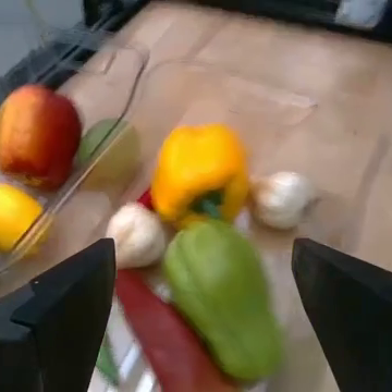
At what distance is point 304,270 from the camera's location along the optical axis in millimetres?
103

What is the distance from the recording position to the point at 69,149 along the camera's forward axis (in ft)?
0.98

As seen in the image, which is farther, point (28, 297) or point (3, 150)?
point (3, 150)

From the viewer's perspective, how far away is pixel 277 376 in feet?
0.78

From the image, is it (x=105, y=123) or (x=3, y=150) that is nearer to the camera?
(x=3, y=150)

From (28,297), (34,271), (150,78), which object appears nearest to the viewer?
(28,297)

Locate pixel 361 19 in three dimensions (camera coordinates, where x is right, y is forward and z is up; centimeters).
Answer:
(22.8, 50.2, 24.5)

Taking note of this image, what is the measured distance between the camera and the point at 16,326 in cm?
5.8

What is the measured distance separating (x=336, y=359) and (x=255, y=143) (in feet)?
0.99

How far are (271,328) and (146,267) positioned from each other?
0.328 ft

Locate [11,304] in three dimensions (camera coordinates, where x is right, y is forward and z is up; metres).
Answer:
(-0.036, 0.066, -0.021)

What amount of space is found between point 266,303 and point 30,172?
0.689ft

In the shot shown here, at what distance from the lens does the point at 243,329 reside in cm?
21.0

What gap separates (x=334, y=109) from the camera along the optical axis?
0.41 meters

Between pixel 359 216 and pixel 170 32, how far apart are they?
1.195 feet

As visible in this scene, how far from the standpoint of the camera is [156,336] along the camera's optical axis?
21.5 centimetres

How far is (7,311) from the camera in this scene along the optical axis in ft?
0.21
